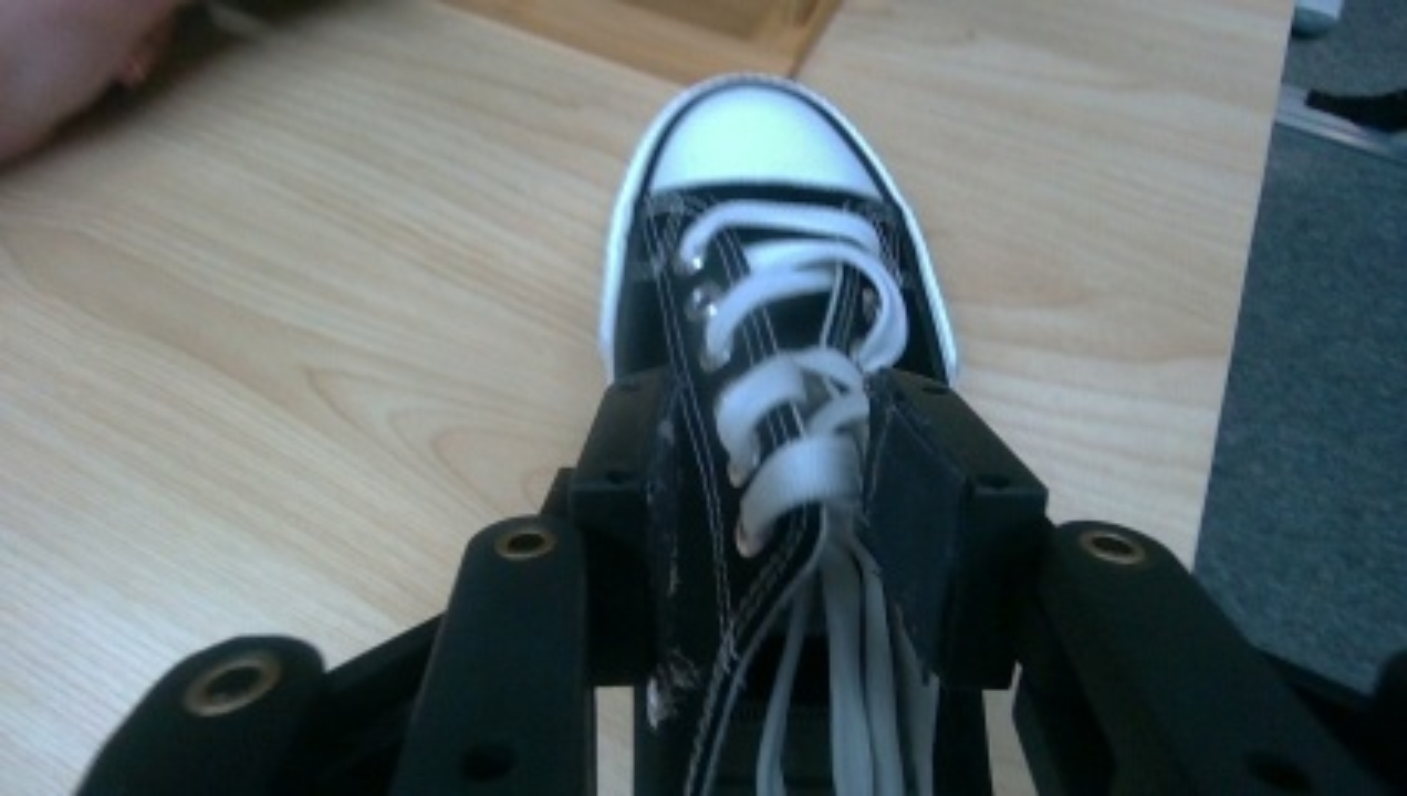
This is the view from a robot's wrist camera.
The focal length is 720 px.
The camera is 19 centimetres above the table.
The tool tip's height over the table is 8 centimetres.
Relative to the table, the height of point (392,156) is 0 centimetres.
